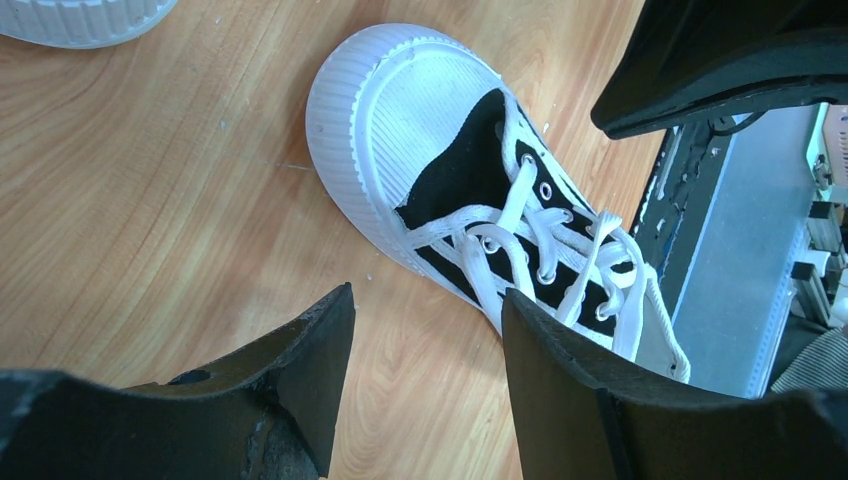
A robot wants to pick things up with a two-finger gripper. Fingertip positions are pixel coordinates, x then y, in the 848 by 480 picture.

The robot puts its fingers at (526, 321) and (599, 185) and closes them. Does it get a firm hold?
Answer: Yes

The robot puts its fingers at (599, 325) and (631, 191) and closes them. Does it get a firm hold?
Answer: No

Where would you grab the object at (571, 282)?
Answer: [[466, 325], [572, 175]]

